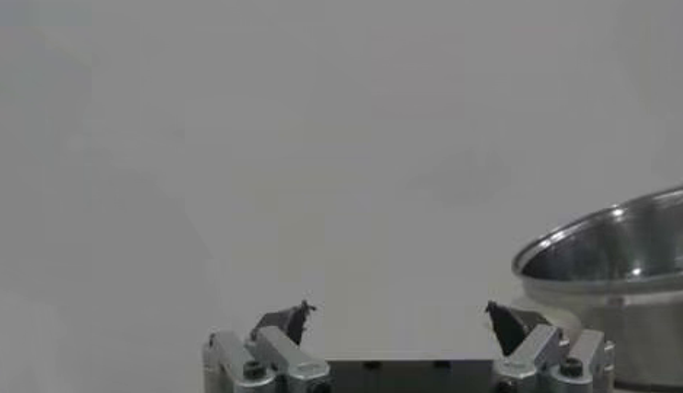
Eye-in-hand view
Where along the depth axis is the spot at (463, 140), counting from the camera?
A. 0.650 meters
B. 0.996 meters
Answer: A
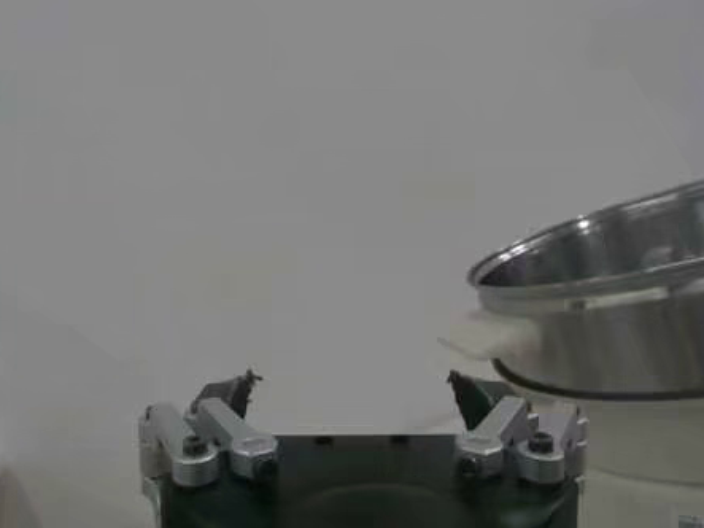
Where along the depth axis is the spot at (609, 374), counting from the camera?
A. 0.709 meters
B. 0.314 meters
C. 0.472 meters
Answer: B
